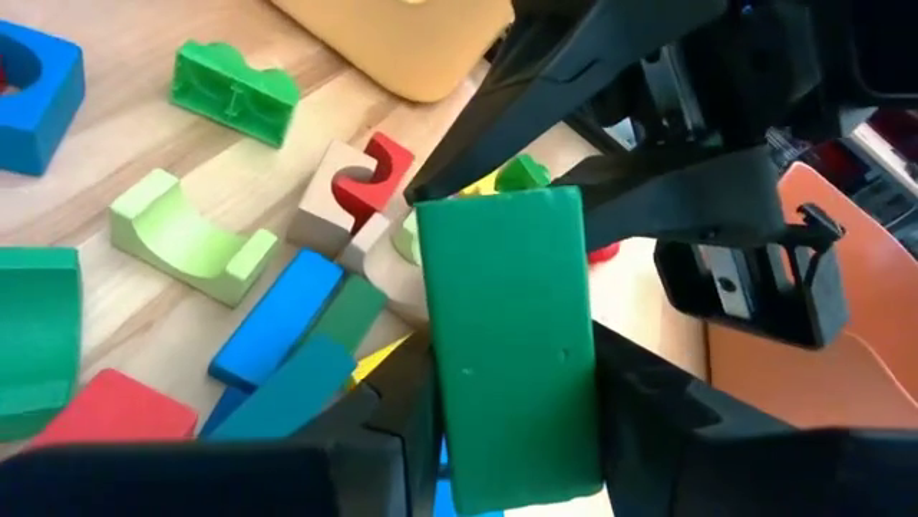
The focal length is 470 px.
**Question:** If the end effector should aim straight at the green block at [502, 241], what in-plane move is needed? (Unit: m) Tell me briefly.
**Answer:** Move 0.003 meters left and 0.030 meters up to align with the green block at [502, 241].

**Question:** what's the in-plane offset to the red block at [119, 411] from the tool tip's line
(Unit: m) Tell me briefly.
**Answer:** Adjust 0.106 meters left and 0.029 meters down.

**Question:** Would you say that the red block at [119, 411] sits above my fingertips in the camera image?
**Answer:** No.

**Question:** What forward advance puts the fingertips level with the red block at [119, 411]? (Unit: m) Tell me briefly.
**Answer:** It's 0.010 meters.

